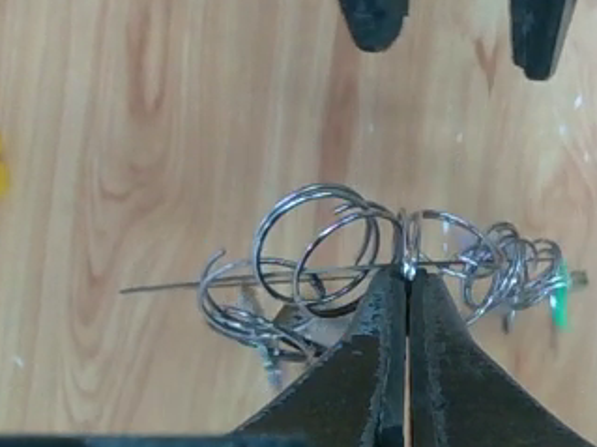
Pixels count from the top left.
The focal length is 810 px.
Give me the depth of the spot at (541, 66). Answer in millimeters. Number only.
121

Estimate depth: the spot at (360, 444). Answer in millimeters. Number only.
75

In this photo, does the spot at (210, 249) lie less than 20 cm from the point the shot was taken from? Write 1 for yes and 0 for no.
0

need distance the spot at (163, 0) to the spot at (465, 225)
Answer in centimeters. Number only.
17.8

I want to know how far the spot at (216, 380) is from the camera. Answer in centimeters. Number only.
39.4

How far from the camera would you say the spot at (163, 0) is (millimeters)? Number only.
389

